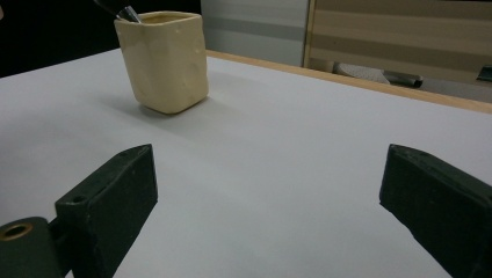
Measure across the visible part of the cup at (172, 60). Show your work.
Real size: about 10.0 cm
Opposite edges: (126, 70), (206, 54)
Apparent size = sqrt((206 - 126)^2 + (70 - 54)^2) = 82 px
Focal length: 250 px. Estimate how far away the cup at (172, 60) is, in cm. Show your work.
Depth = focal length * real size / apparent size = 250 * 10.0 / 82 = 30.5 cm
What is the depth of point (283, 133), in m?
0.282
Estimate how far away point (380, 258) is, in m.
0.160
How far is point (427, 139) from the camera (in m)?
0.268
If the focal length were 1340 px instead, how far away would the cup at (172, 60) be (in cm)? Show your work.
Depth = focal length * real size / apparent size = 1340 * 10.0 / 82 = 163.4 cm
